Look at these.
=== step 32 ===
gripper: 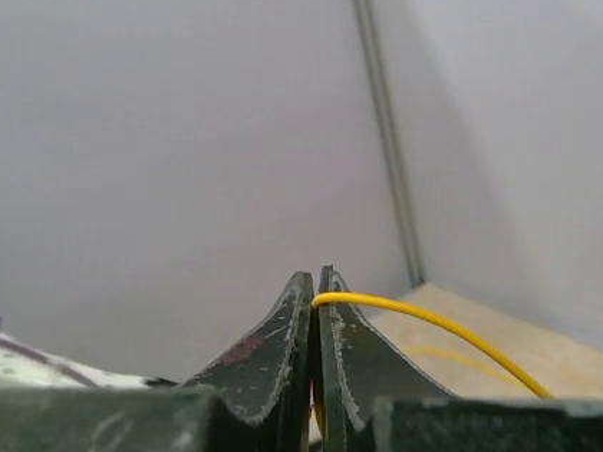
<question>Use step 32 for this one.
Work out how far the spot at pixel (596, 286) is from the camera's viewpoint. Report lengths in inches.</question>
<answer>35.3 inches</answer>
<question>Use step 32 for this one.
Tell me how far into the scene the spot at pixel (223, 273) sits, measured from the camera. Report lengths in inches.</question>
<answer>41.1 inches</answer>
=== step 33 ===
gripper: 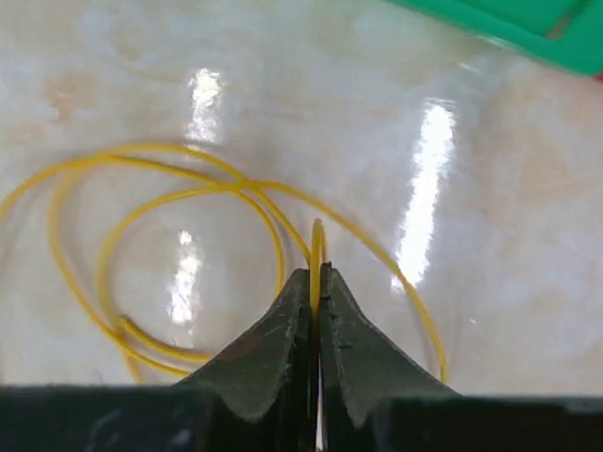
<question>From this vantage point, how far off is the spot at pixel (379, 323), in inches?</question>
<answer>6.9 inches</answer>
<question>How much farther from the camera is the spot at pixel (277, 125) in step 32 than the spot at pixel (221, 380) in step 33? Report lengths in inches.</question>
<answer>37.8 inches</answer>
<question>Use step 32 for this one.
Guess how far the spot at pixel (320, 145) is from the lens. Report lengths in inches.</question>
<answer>43.1 inches</answer>
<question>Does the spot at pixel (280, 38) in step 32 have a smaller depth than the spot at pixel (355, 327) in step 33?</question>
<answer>no</answer>
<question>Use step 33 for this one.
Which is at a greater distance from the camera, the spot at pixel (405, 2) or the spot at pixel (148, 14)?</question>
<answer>the spot at pixel (148, 14)</answer>
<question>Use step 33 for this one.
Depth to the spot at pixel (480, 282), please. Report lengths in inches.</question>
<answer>6.8 inches</answer>
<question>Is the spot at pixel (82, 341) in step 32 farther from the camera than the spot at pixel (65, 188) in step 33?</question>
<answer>yes</answer>
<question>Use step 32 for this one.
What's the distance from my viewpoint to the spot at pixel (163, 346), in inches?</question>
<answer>39.9 inches</answer>
